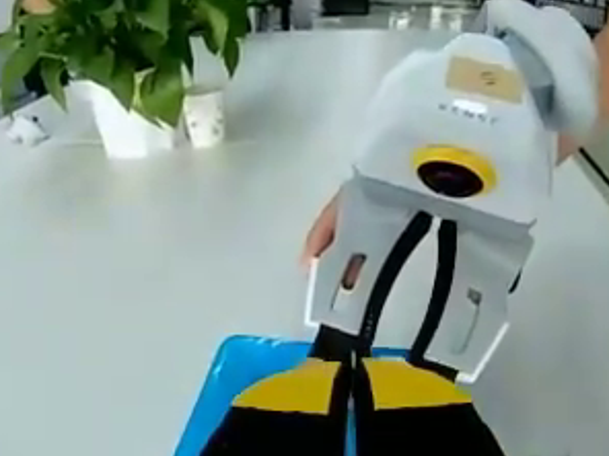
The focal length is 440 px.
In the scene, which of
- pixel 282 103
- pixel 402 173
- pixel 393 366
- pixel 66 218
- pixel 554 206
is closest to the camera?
pixel 393 366

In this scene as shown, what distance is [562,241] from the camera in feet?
1.208

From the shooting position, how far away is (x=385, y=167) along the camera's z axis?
0.505ft

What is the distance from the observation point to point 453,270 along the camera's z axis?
0.170 meters

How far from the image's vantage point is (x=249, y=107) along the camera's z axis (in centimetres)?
76.5

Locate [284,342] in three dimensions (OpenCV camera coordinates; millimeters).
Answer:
(-12, 64, 237)

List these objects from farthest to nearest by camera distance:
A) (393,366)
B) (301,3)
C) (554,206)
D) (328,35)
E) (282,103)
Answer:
(301,3)
(328,35)
(282,103)
(554,206)
(393,366)

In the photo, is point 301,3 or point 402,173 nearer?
point 402,173

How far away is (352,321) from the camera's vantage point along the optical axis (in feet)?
0.569

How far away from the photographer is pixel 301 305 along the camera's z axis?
13.23 inches

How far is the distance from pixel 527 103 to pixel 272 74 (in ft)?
3.097

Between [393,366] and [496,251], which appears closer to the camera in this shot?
[393,366]

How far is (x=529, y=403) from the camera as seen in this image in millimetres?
234

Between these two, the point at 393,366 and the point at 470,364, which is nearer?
the point at 393,366

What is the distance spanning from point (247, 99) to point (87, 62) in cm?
41.2

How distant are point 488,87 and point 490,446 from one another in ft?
0.338

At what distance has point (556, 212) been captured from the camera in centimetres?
41.1

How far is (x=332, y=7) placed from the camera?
5.217 metres

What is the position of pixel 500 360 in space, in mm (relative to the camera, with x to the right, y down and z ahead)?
(131, 95, 268)

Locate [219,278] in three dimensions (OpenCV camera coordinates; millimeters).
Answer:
(-73, 44, 368)

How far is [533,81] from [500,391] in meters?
0.204

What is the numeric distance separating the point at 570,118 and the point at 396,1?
579.2 cm

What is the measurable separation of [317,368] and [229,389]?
5.28 inches
